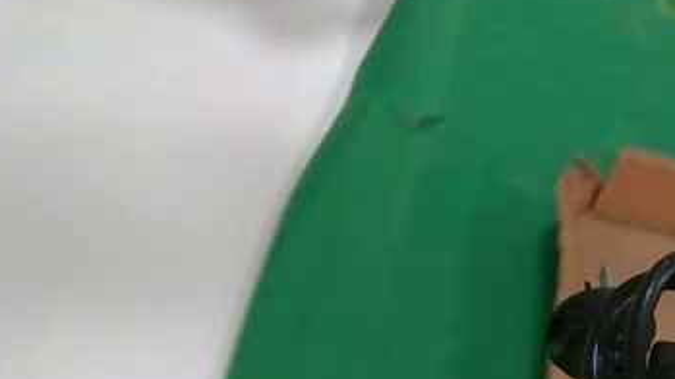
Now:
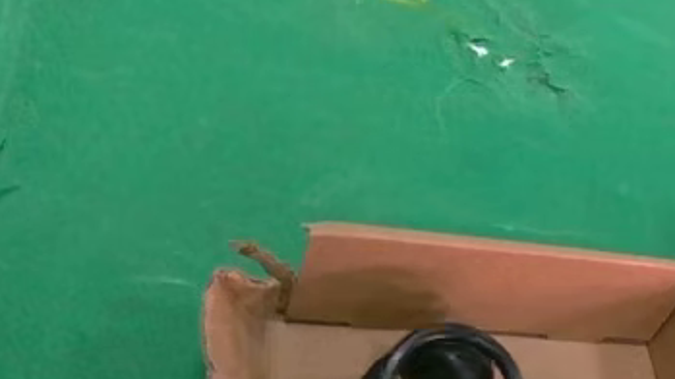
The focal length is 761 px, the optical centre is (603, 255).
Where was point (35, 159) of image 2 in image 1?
[459, 100]
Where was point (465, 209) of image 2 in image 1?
out of view
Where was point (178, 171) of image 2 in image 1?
[532, 116]
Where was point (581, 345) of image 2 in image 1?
out of view
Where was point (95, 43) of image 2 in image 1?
[489, 33]
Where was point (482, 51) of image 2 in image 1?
out of view
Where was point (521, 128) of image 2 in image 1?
out of view
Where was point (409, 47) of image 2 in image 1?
out of view
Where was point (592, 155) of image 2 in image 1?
out of view
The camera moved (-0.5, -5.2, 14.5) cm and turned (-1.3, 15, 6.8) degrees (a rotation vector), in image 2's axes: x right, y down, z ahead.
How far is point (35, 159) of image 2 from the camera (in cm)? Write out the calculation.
Match in image 1: (459, 100)
Lens distortion: too large to triangulate
Estimated depth ~ 28.2 cm
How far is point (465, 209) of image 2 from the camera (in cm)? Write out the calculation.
Match in image 1: out of view, so can't triangulate
Estimated depth ~ 37.7 cm
